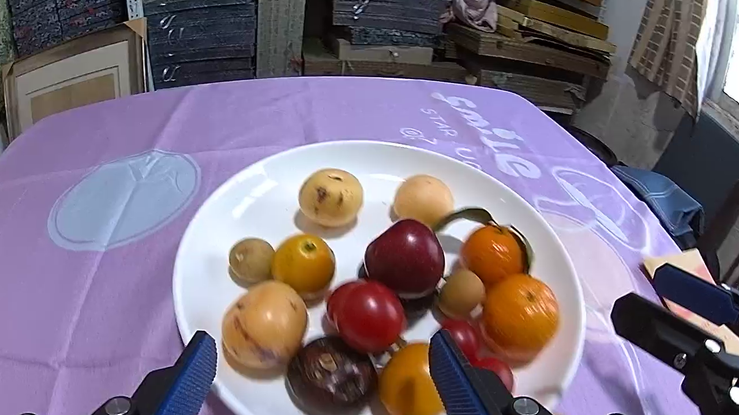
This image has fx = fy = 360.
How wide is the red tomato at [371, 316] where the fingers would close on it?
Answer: Just about 3.6 centimetres.
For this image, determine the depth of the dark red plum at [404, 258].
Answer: About 16.9 centimetres.
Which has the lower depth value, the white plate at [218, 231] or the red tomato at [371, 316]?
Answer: The red tomato.
